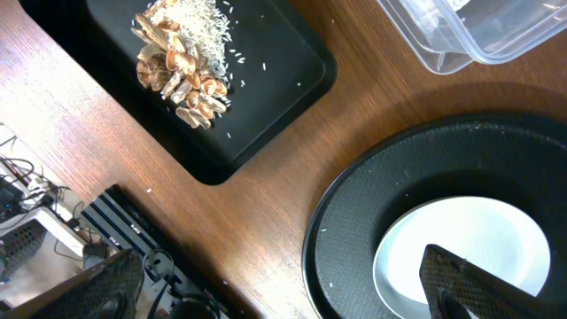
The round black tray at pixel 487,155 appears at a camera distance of 11.8 inches.
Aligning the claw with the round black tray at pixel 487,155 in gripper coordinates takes 8.5 inches right and 2.2 inches down.
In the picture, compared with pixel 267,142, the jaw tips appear lower.
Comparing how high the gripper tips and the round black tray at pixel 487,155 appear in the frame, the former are lower.
